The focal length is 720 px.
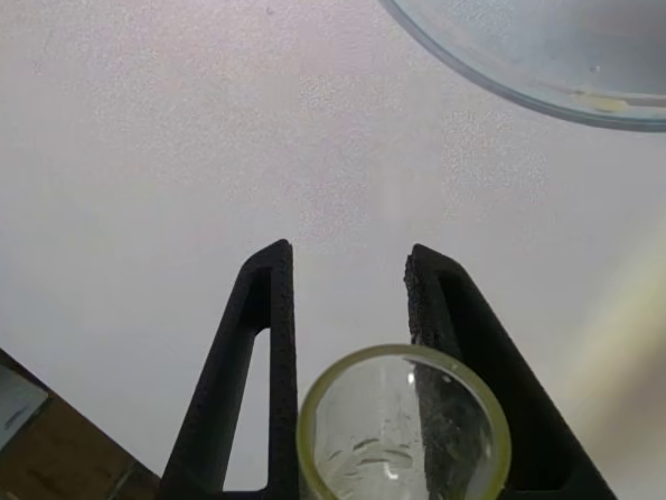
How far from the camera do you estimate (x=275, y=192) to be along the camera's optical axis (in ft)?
0.70

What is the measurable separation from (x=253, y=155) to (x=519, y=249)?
0.08 metres

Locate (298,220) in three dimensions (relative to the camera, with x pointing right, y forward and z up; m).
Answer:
(-0.011, 0.217, 0.009)

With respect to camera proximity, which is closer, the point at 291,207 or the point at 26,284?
the point at 291,207

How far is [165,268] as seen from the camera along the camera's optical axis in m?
0.27

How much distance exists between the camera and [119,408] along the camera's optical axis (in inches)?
15.52

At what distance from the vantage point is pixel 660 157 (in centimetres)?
15.1

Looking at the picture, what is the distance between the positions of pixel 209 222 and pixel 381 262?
6.3cm

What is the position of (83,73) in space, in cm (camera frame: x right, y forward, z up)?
(-7.7, 22.2, 5.4)

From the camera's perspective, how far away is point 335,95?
181mm

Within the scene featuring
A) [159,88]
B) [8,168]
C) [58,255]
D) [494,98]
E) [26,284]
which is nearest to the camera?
[494,98]

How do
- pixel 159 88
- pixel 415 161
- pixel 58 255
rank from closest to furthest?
pixel 415 161 < pixel 159 88 < pixel 58 255

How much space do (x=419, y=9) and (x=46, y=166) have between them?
198 millimetres

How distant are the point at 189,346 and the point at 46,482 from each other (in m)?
2.19

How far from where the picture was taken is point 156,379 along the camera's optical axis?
342 millimetres

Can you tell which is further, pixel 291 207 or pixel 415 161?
pixel 291 207

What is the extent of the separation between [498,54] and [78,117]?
167mm

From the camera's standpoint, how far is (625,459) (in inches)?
8.48

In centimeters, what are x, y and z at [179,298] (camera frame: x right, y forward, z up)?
(-6.1, 28.0, -1.9)

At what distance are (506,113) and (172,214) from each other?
0.417 ft

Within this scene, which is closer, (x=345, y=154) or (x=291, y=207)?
(x=345, y=154)

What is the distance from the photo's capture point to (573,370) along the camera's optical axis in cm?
20.2

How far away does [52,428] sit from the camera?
2.29 metres
